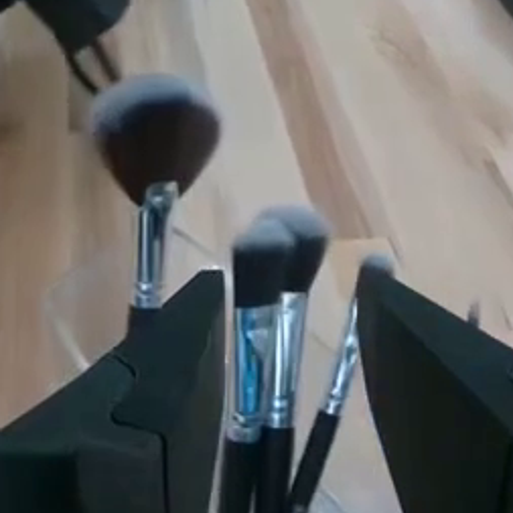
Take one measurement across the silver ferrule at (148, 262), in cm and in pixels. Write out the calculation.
Real span ≈ 4.6 cm
Opposite edges: (142, 308), (161, 183)
Span in the image = √((161 − 142)² + (308 − 183)²) = 126 px
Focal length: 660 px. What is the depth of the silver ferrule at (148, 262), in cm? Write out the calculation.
Depth = focal length × real span ÷ span in the image = 660 × 4.6 ÷ 126 = 24.1 cm
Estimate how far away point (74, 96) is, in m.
0.396
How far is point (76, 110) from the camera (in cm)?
38.9
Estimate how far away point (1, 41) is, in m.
0.419
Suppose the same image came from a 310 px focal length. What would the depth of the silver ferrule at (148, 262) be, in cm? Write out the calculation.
Depth = focal length × real span ÷ span in the image = 310 × 4.6 ÷ 126 = 11.3 cm
